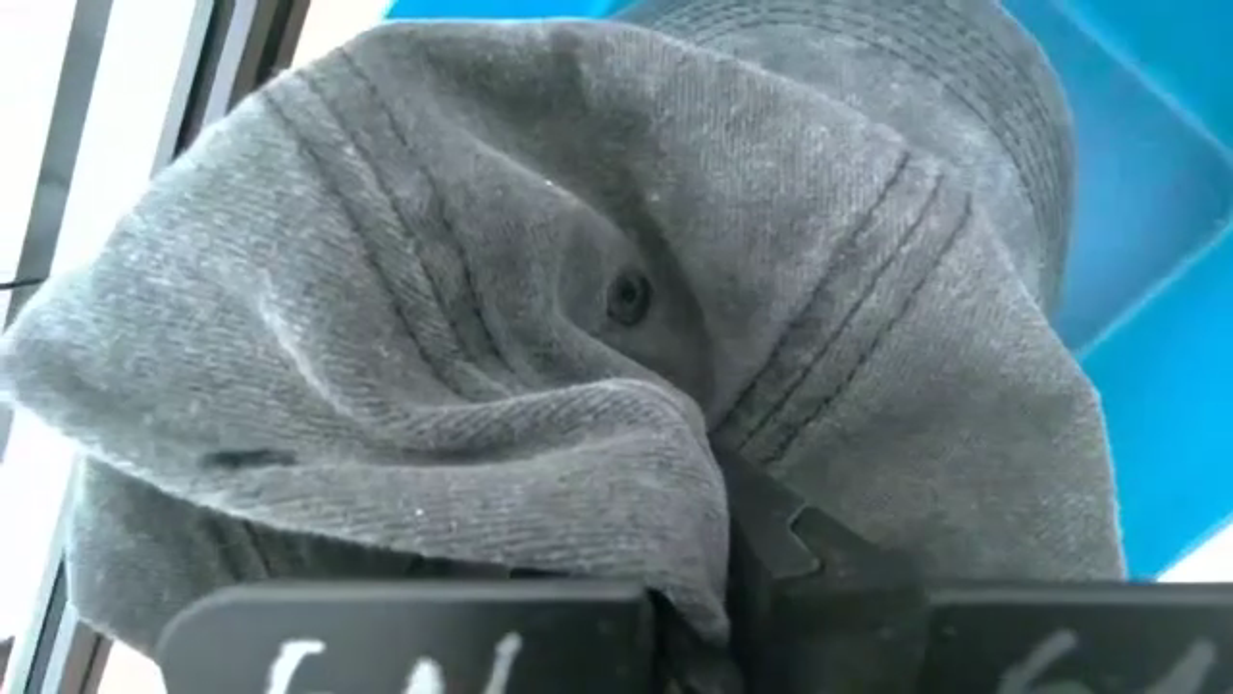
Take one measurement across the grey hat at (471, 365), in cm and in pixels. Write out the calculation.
Physical span ≈ 14.0 cm
Endpoints: (17, 406), (1046, 314)
Apparent span = √((1046 − 17)² + (406 − 314)²) = 1033 px
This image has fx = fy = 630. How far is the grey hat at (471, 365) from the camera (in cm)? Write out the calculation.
Depth = focal length × physical span / apparent span = 630 × 14.0 / 1033 = 8.5 cm
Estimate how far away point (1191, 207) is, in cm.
15.7
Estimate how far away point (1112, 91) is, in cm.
15.6
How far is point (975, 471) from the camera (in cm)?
10.0
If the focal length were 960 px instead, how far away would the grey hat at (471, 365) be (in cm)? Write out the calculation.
Depth = focal length × physical span / apparent span = 960 × 14.0 / 1033 = 13.0 cm
